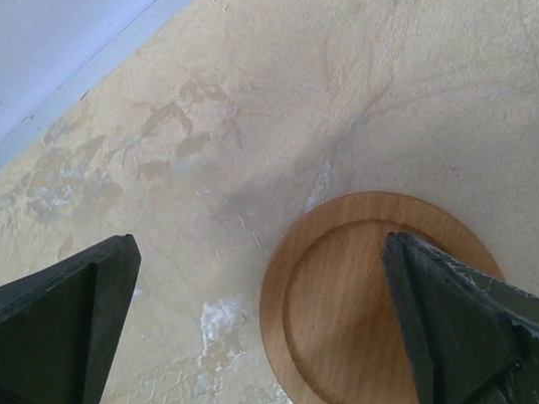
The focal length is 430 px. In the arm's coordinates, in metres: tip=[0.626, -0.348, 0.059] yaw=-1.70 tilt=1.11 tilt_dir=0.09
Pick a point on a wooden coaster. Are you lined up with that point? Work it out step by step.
Wooden coaster: at (330, 328)
Going straight down, the gripper lands at: (289, 245)
Gap right in the picture ≈ 0.015 m
Gap up in the picture ≈ -0.030 m
Picture right, in the arm's axes = (cos(yaw), sin(yaw)) = (cos(-1.70), sin(-1.70)) = (-0.129, -0.992)
Picture up, in the arm's axes = (-sin(yaw), cos(yaw)) = (0.992, -0.129)
Move = gap right × picture right + gap up × picture up = 0.015 × (-0.129, -0.992) + (-0.030) × (0.992, -0.129) = (-0.032, -0.011) m
Target = tip + move = (0.626, -0.348) + (-0.032, -0.011) = (0.594, -0.359) m
Distance to move = √((-0.032)² + (-0.011)²) = 0.034 m
Lined up (within 0.02 m)? 0.034 ≥ 0.02, so no
